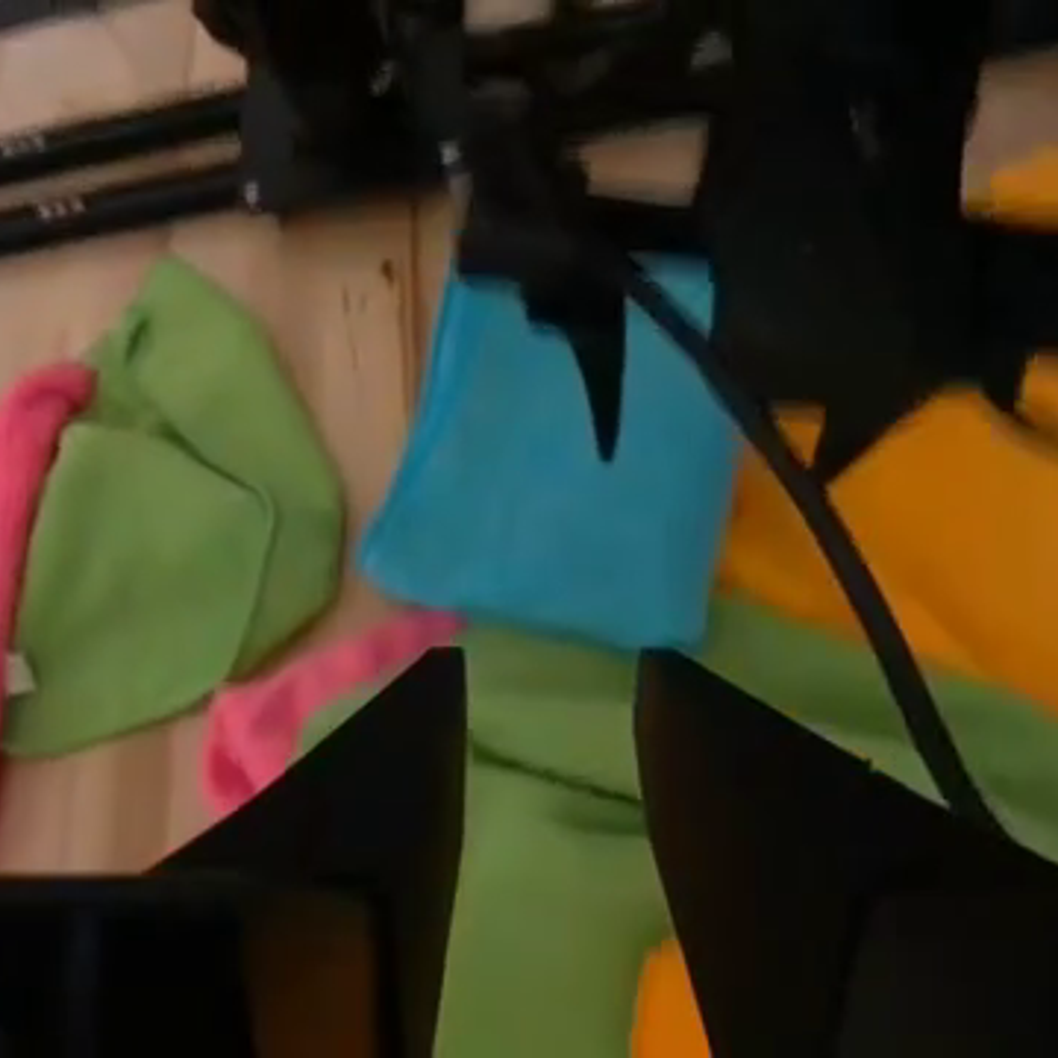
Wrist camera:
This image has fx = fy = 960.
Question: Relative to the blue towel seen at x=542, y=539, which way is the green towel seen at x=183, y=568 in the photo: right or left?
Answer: left

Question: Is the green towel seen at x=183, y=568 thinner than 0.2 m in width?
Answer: yes

